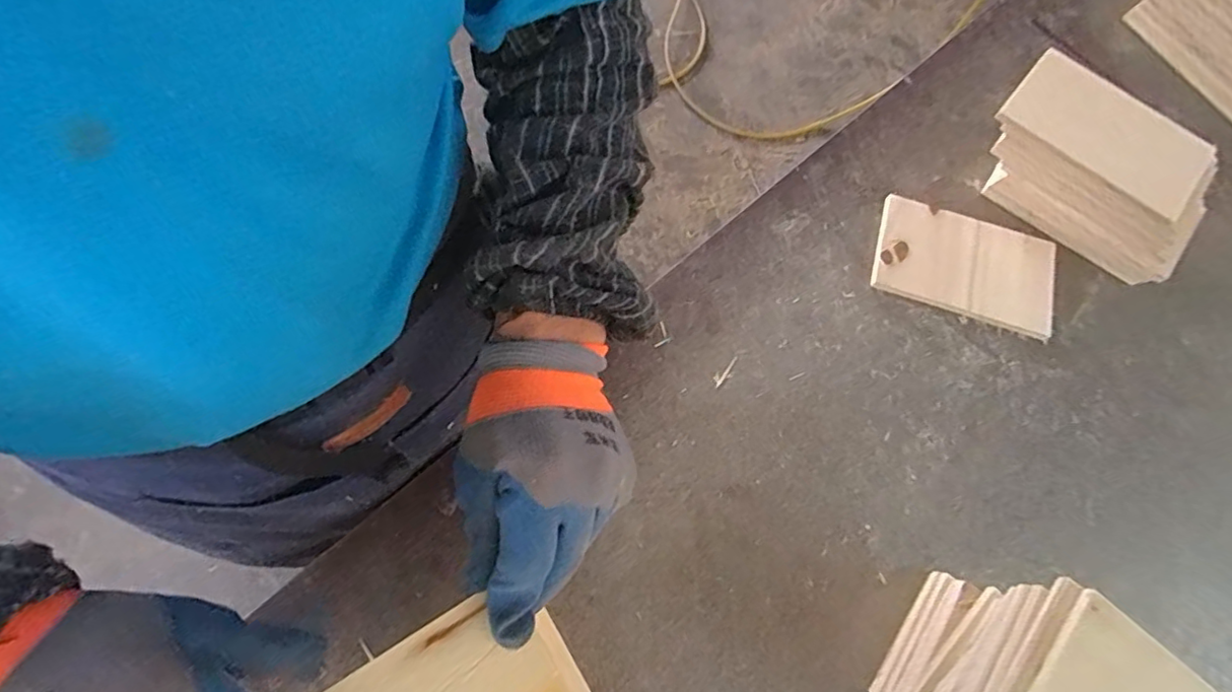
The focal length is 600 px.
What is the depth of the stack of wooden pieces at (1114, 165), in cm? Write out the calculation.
Edges: (998, 108), (1196, 228)
Physical size ~ 24.6 cm
Apparent size = sqrt((1196 - 998)**2 + (228 - 108)**2) = 232 px
Distance from the camera = focal length * physical size / apparent size = 600 * 24.6 / 232 = 63.6 cm
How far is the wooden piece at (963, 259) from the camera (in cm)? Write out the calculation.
Edges: (877, 240), (1054, 293)
Physical size ~ 19.5 cm
Apparent size = sqrt((1054 - 877)**2 + (293 - 240)**2) = 185 px
Distance from the camera = focal length * physical size / apparent size = 600 * 19.5 / 185 = 63.2 cm
